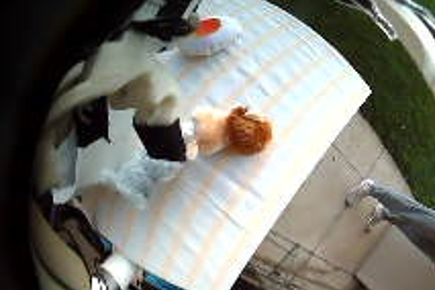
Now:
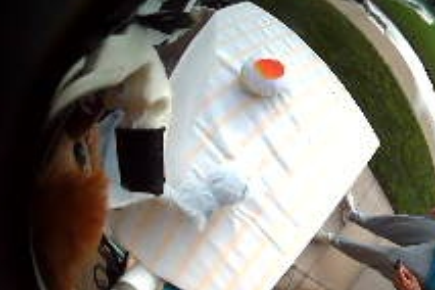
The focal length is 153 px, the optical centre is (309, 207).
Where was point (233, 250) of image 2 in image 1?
[188, 229]
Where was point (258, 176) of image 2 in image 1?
hidden
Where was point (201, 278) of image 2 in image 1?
[164, 261]
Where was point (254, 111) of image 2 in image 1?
[196, 74]
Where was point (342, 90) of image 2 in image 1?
[310, 33]
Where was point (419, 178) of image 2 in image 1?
[434, 148]
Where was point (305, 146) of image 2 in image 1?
[260, 98]
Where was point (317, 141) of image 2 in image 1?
[277, 91]
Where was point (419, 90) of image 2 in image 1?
[429, 55]
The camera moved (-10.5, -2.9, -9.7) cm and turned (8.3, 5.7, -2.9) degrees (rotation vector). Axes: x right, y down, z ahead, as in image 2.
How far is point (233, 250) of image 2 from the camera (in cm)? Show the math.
Same point in image 1: (188, 229)
Lens distortion: too large to triangulate
Depth: about 33.1 cm
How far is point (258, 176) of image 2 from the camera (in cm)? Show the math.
Same point in image 1: hidden, so can't triangulate
Depth: about 33.3 cm
